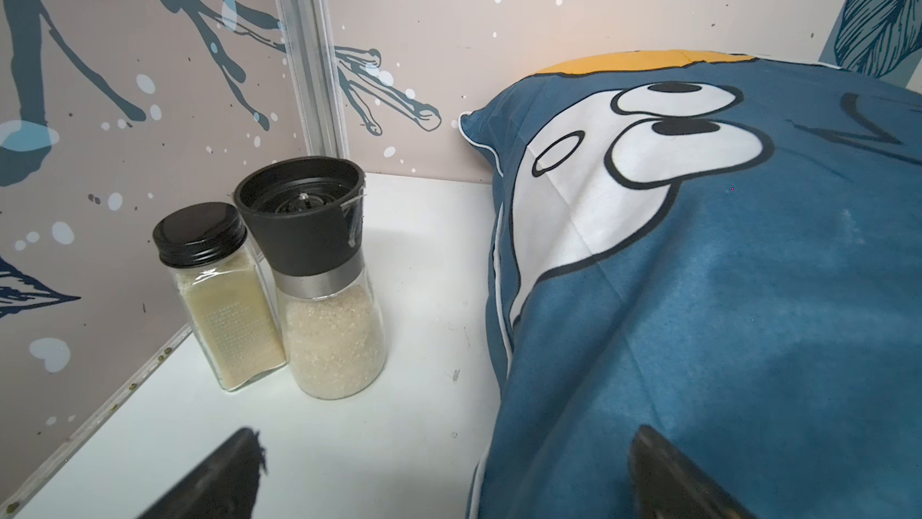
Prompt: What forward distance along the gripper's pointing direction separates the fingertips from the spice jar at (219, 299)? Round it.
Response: 10 cm

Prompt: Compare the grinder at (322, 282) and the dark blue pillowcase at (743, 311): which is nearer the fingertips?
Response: the dark blue pillowcase

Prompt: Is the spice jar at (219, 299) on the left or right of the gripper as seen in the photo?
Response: left

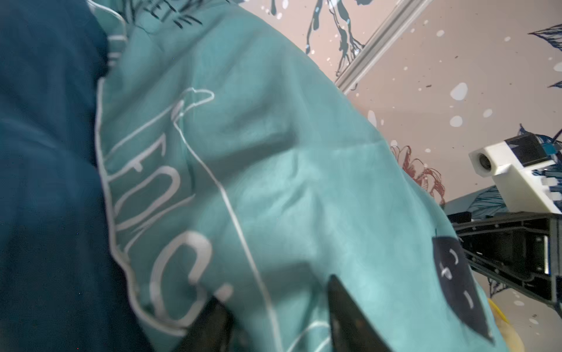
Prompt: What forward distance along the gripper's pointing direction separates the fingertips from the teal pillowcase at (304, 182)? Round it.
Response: 3 cm

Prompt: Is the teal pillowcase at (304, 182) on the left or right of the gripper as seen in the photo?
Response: right

